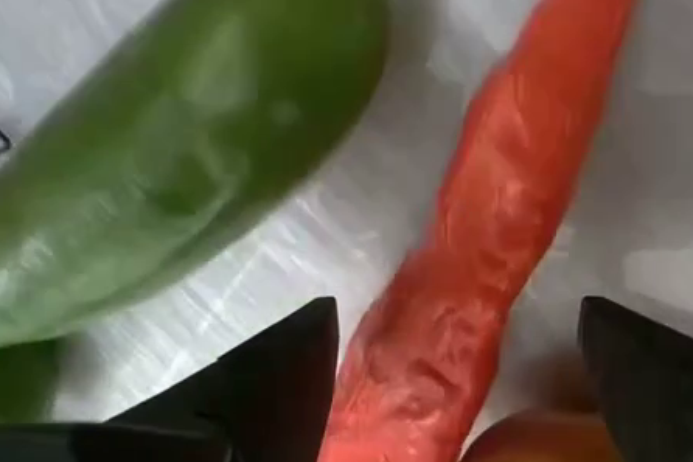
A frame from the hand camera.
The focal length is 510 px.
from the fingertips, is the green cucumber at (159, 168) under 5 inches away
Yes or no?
yes

